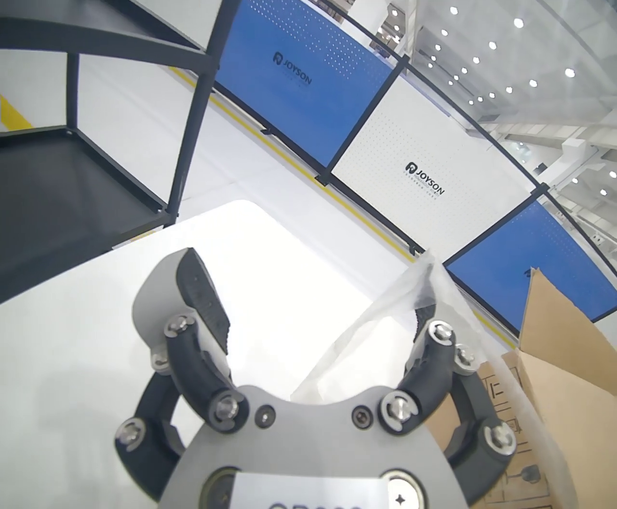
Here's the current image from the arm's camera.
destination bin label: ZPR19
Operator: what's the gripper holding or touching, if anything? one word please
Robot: bag
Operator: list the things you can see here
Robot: gripper, plastic bag, cardboard box, black shelf, white table, blue and white panels
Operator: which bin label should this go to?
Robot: it should go to the bin labelled ZPR19.
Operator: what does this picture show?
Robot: a two-fingered robot gripper is over a white surface with a clear plastic bag by its right finger, a cardboard box and a black shelf nearby, and blue and white panels behind.
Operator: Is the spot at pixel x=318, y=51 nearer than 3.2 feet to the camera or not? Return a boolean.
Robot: False
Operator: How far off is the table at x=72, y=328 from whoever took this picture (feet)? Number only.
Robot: 0.6
